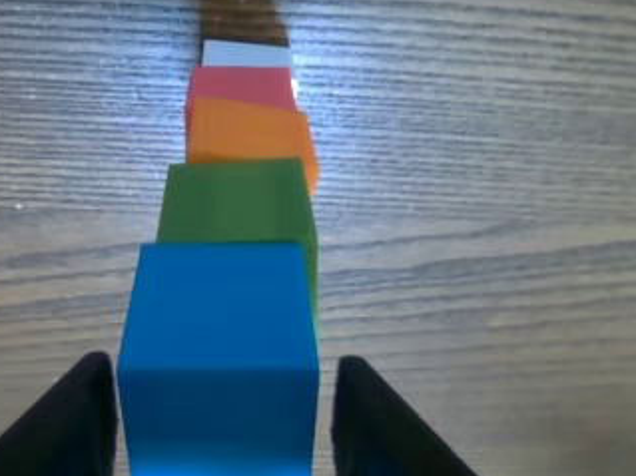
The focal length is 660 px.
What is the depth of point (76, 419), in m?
0.078
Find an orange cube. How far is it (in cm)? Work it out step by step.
Position in the image: (238, 130)
Opposite edges: (190, 124), (314, 154)
Span in the image = sqrt((314 - 190)**2 + (154 - 124)**2) = 128 px
Real span ~ 2.7 cm
Depth = focal length * real span / span in the image = 660 * 2.7 / 128 = 13.9 cm
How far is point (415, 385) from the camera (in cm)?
26.7
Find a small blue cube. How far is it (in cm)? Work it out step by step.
Position in the image: (220, 359)
Opposite edges: (118, 368), (318, 368)
Span in the image = 318 - 118 = 200 px
Real span ~ 2.5 cm
Depth = focal length * real span / span in the image = 660 * 2.5 / 200 = 8.2 cm
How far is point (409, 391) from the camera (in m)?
0.269
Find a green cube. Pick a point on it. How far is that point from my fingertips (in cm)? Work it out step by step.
Where the fingertips would meet: pixel (226, 378), depth ~ 9.9 cm
Green cube: pixel (234, 202), depth ~ 11.4 cm
Ahead = object depth - fingertip depth = 11.4 - 9.9 = 1.5 cm
Right of the fingertips ~ 0.1 cm
Down from the fingertips ~ -2.6 cm
Total distance = sqrt(ahead**2 + right**2 + down**2) = sqrt(1.5**2 + 0.1**2 + (-2.6)**2) = 3.0 cm
